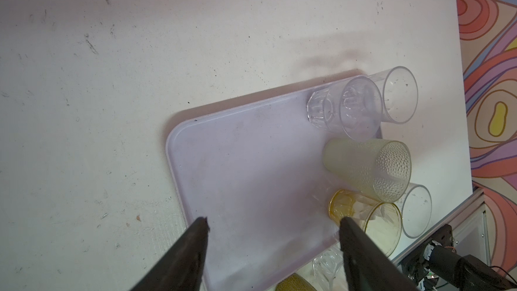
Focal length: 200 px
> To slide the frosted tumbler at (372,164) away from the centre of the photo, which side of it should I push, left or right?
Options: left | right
left
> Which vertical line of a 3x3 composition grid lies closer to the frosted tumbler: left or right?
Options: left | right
right
